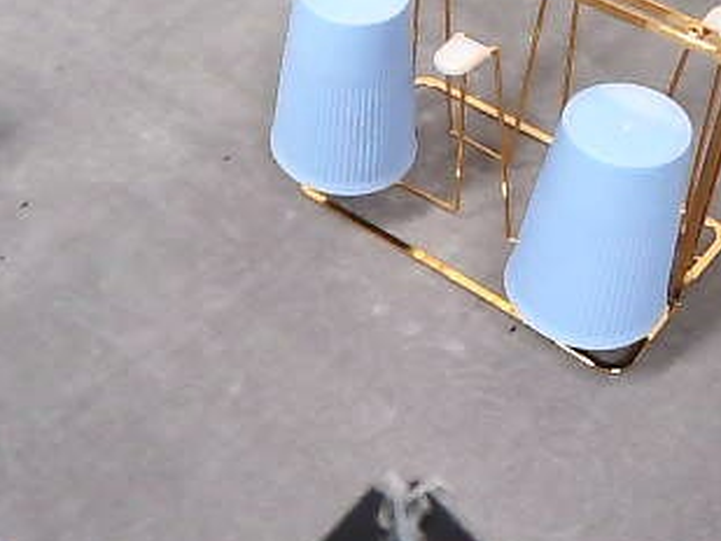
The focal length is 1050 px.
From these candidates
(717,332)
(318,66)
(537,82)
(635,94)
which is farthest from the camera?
(537,82)

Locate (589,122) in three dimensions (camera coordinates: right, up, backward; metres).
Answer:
(0.098, 0.064, -0.449)

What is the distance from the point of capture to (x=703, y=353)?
54.3cm

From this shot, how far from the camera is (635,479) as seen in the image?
501 millimetres

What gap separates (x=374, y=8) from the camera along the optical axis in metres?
0.487

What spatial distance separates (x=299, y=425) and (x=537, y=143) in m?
0.241

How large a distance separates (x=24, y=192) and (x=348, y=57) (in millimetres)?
245

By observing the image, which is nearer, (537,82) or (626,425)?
(626,425)

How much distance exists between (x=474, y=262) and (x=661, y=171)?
0.169 metres

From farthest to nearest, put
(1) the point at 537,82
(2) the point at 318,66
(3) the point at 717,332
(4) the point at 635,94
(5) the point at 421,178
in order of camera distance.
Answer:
(1) the point at 537,82, (5) the point at 421,178, (3) the point at 717,332, (2) the point at 318,66, (4) the point at 635,94

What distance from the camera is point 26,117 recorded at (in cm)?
67.6

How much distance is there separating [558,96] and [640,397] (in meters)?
0.228

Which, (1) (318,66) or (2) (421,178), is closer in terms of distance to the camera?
(1) (318,66)

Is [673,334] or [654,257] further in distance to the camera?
[673,334]

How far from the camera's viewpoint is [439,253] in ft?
1.951

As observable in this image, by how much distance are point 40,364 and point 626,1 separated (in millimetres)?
343

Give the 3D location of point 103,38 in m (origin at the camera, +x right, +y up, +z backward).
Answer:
(-0.171, 0.155, -0.722)

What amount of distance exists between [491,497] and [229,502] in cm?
12.5

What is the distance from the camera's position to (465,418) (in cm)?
52.6

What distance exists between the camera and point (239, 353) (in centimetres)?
55.7

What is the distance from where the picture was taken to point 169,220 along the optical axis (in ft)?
2.026

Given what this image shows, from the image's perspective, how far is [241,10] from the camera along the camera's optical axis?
736mm

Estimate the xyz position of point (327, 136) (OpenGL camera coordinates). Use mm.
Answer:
(-16, 67, -526)
